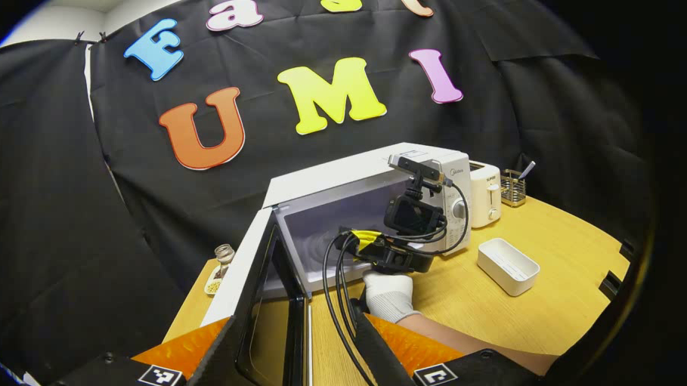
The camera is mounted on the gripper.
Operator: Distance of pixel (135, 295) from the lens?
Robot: Looks like 20.2 inches.
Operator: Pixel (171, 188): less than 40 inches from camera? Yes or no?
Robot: yes
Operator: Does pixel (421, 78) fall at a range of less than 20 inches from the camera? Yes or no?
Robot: no
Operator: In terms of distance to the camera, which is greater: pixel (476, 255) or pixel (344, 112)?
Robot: Looks like pixel (344, 112).
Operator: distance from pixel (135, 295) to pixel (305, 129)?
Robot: roughly 35.1 inches
